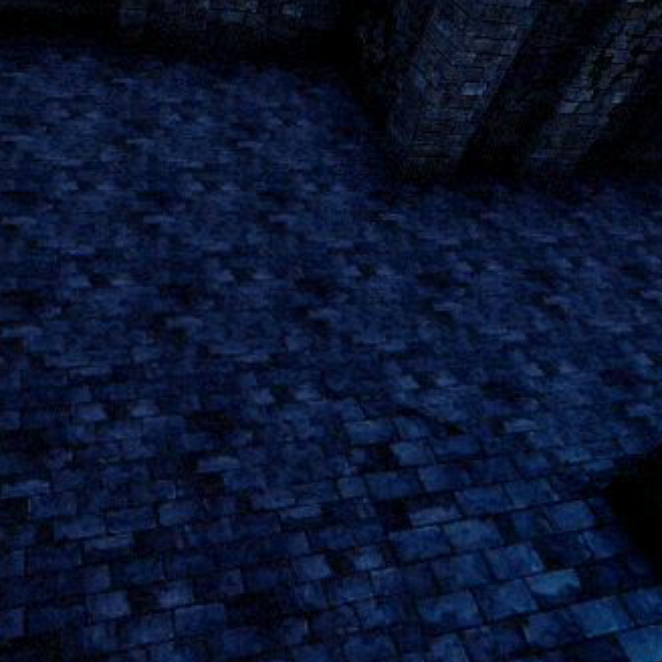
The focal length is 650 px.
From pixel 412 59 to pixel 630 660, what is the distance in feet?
21.7

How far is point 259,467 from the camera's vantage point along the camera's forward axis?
5452 mm

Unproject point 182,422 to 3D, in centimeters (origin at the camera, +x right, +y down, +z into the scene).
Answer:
(-129, 76, 546)

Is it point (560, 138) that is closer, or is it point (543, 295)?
point (543, 295)

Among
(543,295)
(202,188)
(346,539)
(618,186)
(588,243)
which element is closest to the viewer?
(346,539)

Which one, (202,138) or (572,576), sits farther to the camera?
(202,138)

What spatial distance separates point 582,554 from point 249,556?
2842 millimetres

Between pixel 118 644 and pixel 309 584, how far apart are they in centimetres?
142

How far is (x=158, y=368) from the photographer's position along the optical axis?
18.8 feet

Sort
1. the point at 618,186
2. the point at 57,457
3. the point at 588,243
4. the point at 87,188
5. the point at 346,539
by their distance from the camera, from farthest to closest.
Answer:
1. the point at 618,186
2. the point at 588,243
3. the point at 87,188
4. the point at 346,539
5. the point at 57,457

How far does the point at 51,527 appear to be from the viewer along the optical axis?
15.0 feet

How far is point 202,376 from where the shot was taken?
5.83 meters

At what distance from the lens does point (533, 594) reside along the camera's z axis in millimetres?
5628

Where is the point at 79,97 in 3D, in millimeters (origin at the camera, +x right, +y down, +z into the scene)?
(-3385, -3140, 7980)

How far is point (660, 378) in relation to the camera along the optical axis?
25.6ft

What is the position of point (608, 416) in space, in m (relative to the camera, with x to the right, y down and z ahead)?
(2.68, 0.79, 7.14)

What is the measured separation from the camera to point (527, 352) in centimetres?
741

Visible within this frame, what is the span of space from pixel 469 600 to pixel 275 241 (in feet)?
13.0

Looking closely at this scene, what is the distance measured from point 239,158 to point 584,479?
520cm

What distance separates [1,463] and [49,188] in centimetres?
335

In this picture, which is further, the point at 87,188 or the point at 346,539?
the point at 87,188

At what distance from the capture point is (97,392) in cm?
536

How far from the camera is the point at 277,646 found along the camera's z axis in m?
4.65
